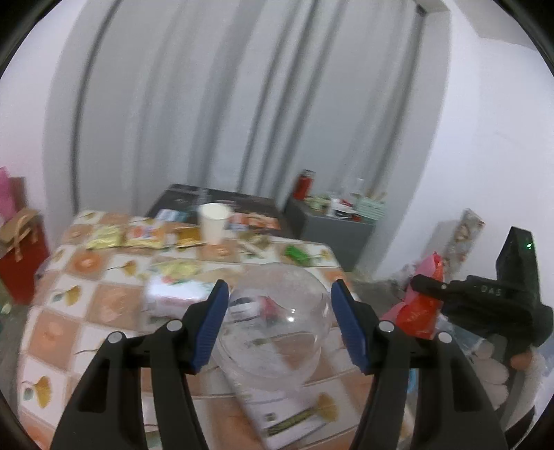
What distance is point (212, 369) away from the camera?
239 mm

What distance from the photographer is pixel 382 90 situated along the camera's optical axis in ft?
3.604

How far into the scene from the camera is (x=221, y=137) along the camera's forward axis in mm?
940

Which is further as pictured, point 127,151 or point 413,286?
point 127,151

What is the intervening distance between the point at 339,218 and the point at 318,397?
3.437ft

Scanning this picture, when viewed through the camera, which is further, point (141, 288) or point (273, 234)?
point (273, 234)

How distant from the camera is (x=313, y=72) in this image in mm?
924

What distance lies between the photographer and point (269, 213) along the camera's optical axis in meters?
0.917

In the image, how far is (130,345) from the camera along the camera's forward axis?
0.062 meters

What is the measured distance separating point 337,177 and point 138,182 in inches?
49.02

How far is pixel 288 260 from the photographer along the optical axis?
540 mm

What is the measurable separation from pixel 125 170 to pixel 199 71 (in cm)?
61.9

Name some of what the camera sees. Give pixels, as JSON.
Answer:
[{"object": "clear plastic dome", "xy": [277, 322]}]

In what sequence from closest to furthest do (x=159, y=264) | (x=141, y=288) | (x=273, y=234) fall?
(x=141, y=288) < (x=159, y=264) < (x=273, y=234)

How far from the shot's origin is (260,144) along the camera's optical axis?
3.285 feet

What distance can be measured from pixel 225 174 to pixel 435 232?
1.701m

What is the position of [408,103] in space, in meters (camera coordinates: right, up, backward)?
(0.964, 0.953, -1.139)

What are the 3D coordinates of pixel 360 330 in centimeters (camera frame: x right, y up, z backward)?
(3.4, -4.0, -7.7)
